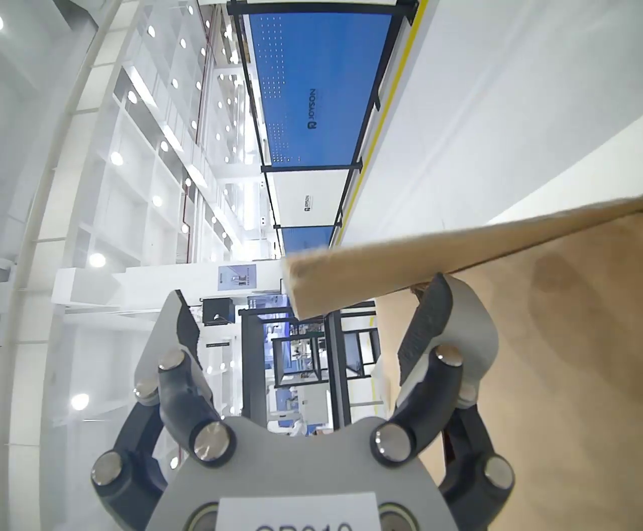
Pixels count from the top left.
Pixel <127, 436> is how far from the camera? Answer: 2.8 inches.
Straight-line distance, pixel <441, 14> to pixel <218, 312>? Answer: 149.0 inches.
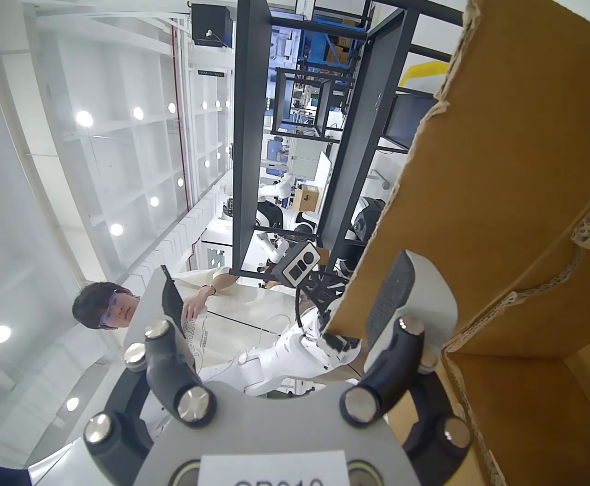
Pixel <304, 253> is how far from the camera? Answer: 12.5 inches.
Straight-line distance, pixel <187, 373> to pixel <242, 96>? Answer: 23.0 inches.
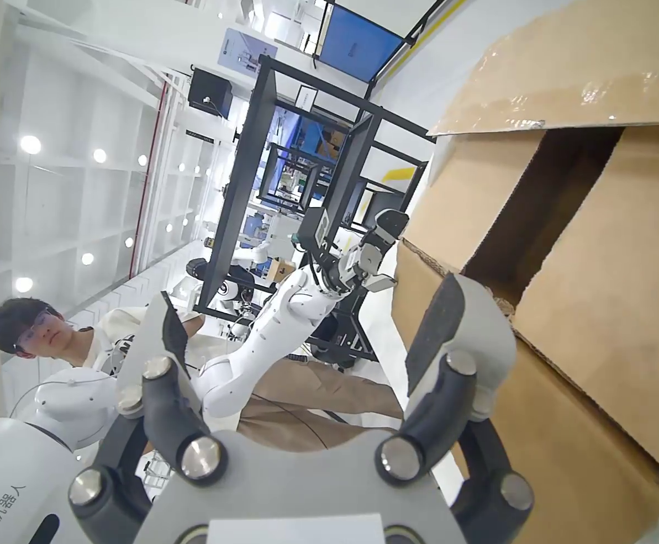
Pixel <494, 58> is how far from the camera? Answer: 9.5 inches.
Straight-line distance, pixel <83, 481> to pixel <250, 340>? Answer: 19.5 inches.
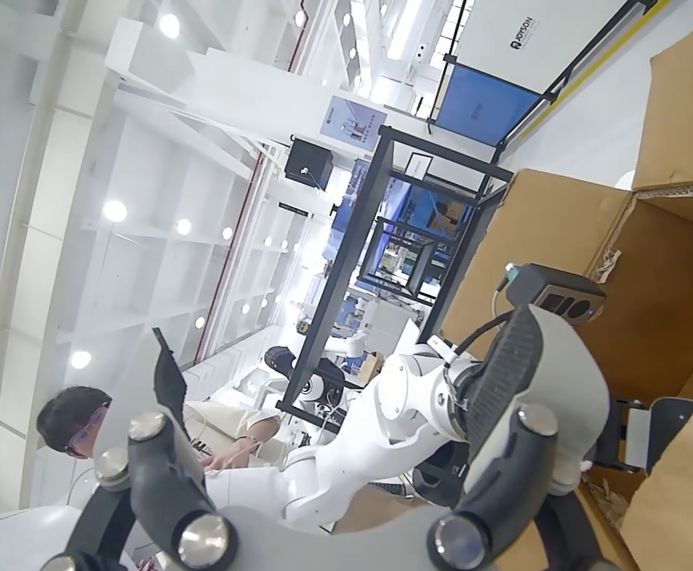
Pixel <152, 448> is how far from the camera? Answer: 2.9 inches.
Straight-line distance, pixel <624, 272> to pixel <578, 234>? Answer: 2.3 inches.
